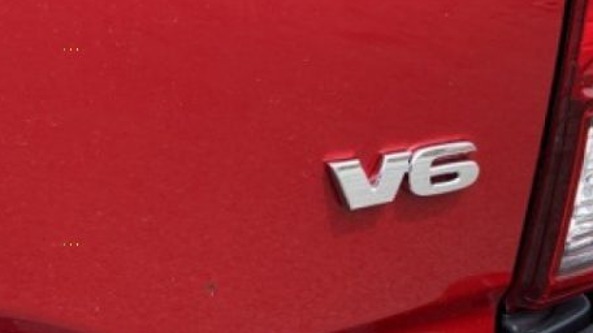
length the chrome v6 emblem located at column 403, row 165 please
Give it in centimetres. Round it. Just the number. 8
